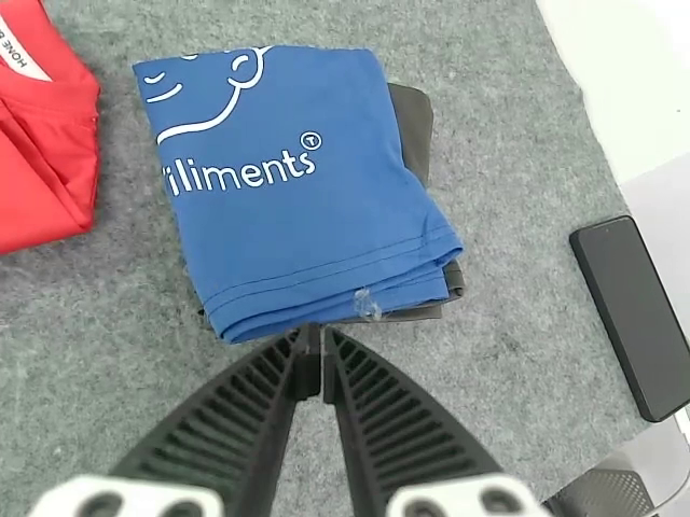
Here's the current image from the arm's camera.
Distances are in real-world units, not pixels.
[request] How far apart, point to point, are the point at [293, 316] and the point at [145, 345]?
[reply] 80 millimetres.
[request] How far apart, point to point, are the point at [605, 117] and the point at [452, 129]?
[reply] 193 millimetres.
[request] How far apart, point to point, are the point at [513, 155] and the point at [464, 345]?
[reply] 176 millimetres.
[request] In this picture, how far from the camera is the point at [293, 316]?
[reply] 241 millimetres.
[request] What is the depth value of the point at [145, 345]?
[reply] 250 millimetres.
[request] What's the z-distance of the point at [452, 129] from the camera?
[reply] 390 millimetres.
